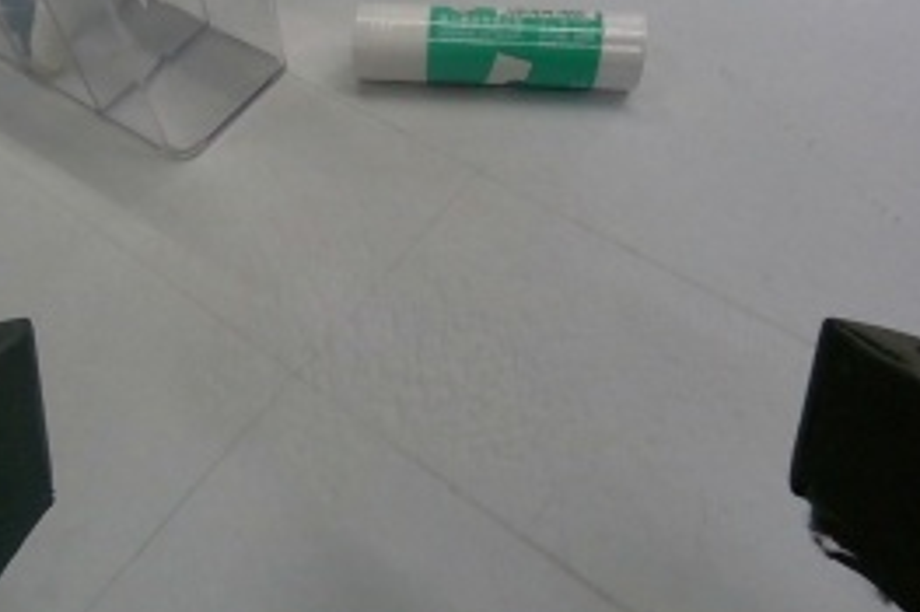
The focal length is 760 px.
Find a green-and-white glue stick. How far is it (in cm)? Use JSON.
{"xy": [543, 47], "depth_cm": 25.0}
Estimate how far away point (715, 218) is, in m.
0.235
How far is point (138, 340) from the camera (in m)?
0.231
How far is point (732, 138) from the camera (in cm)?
25.1
